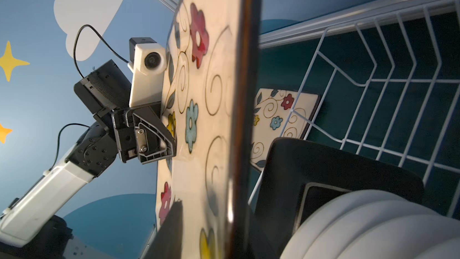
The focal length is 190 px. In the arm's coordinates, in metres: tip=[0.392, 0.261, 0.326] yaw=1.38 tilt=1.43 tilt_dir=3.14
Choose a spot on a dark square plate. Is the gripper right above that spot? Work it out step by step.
Dark square plate: pixel (340, 169)
Going straight down, the gripper lands at: (207, 212)
Error right in the picture: about 0.034 m
Error up in the picture: about 0.066 m
Picture right, in the arm's axes = (cos(yaw), sin(yaw)) = (cos(1.38), sin(1.38)) = (0.190, 0.982)
Picture up, in the arm's axes = (-sin(yaw), cos(yaw)) = (-0.982, 0.190)
Move = error right * picture right + error up * picture up = 0.034 * (0.190, 0.982) + 0.066 * (-0.982, 0.190) = (-0.058, 0.046) m
Target = tip + move = (0.392, 0.261) + (-0.058, 0.046) = (0.334, 0.307) m
Distance to move = sqrt((-0.058)^2 + 0.046^2) = 0.074 m
Lined up (within 0.02 m)? 0.074 >= 0.02, so no
